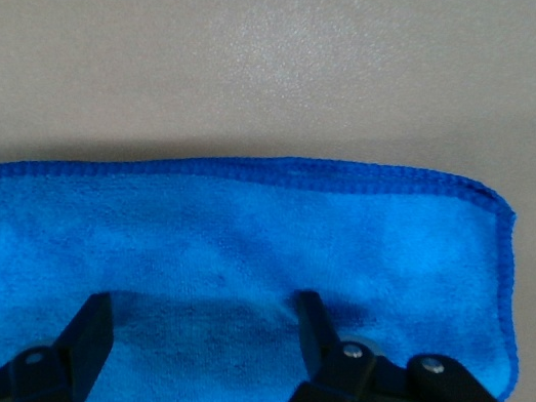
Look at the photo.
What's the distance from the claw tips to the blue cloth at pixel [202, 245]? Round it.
0.04m

